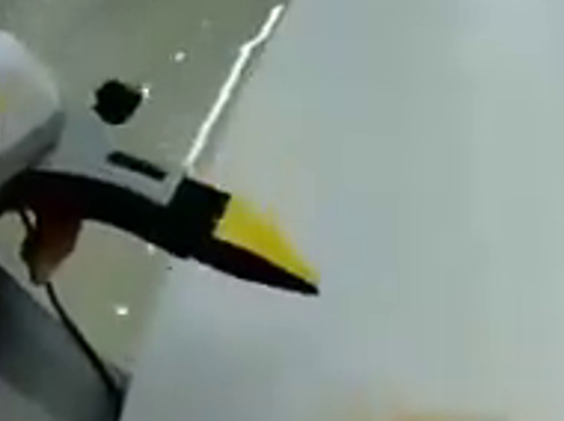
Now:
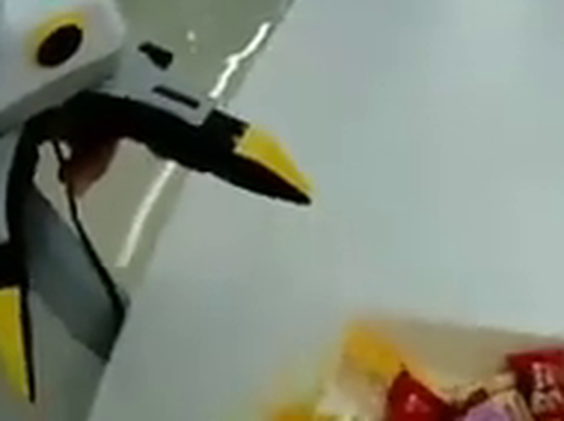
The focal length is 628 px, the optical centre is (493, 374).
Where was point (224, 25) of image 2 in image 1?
[235, 11]
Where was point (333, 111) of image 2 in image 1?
[348, 127]
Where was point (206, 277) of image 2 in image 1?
[212, 357]
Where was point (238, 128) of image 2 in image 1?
[218, 202]
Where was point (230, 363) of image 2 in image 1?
out of view
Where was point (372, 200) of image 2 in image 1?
[400, 243]
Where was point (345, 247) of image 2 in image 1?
[373, 309]
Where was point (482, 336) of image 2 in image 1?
out of view
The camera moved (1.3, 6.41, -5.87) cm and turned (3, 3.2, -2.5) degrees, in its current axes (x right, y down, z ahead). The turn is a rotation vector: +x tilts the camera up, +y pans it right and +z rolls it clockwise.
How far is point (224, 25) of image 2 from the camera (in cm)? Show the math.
In image 1: (235, 11)
Lens distortion: too large to triangulate
Depth: about 297.7 cm
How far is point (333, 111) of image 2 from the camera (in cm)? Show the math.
In image 1: (348, 127)
Lens distortion: too large to triangulate
Depth: about 53.6 cm
